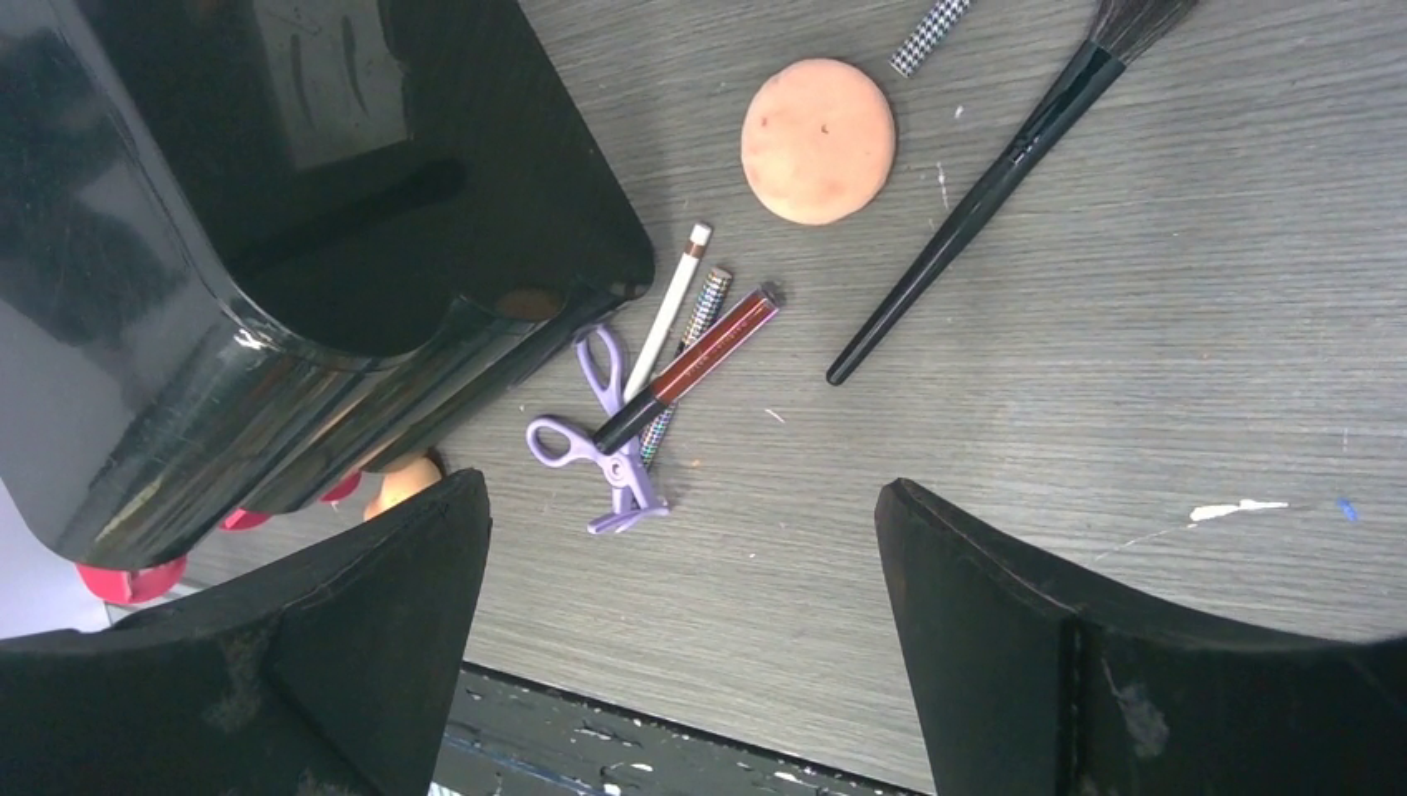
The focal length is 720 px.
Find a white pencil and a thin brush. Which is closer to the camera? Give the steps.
White pencil: at (676, 291), depth ≈ 31.4 cm
Thin brush: at (1082, 87), depth ≈ 22.5 cm
Comparison: 22.5 < 31.4
Answer: thin brush
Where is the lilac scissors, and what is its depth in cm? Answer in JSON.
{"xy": [637, 504], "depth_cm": 34.6}
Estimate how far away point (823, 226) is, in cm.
28.2
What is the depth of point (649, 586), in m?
0.371
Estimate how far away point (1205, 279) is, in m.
0.228
